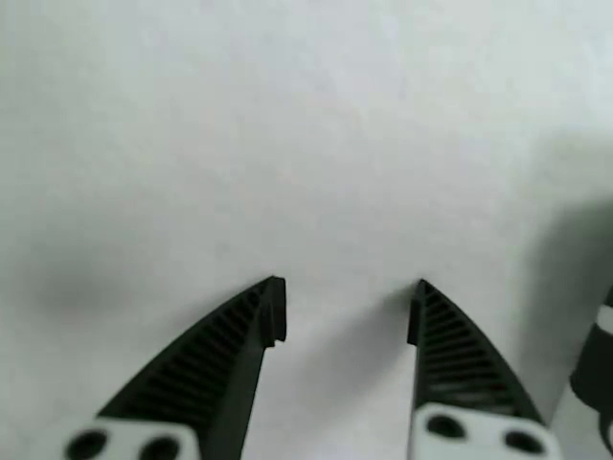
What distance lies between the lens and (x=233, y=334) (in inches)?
4.23

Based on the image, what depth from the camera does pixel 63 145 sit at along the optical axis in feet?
0.410

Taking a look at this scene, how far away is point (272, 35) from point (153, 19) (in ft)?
0.100

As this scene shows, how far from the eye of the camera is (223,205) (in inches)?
5.23

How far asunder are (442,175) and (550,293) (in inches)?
2.30

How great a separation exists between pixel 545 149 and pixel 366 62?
5.8 centimetres

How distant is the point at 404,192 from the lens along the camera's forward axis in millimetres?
131

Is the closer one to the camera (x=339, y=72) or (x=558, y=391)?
(x=339, y=72)

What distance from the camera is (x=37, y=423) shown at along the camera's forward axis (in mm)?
173

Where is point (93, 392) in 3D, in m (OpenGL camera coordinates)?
(-0.077, -0.063, -0.166)

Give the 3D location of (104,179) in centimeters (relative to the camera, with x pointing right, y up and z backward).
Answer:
(-5.7, 1.3, -12.9)

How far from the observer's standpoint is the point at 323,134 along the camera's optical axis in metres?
0.124

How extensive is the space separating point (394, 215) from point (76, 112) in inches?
3.79

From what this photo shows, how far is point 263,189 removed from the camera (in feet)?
0.429

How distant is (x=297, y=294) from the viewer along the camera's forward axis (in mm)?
146

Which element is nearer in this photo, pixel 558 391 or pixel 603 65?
pixel 603 65

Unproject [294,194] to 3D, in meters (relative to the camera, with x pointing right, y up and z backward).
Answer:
(-0.001, 0.009, -0.131)

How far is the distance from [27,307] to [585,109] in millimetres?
184

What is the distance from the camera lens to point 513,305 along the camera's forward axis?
148mm

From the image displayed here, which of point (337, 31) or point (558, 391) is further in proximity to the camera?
point (558, 391)
